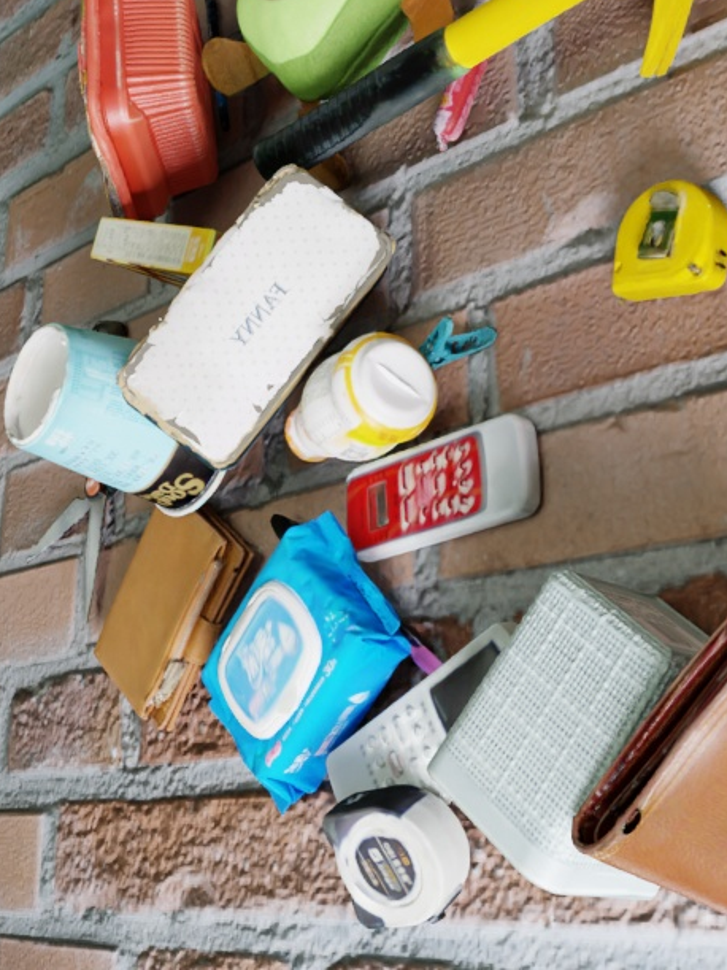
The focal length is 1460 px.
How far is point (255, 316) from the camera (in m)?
0.811
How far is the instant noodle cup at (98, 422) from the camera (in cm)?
91.0
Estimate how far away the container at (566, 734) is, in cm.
63.6
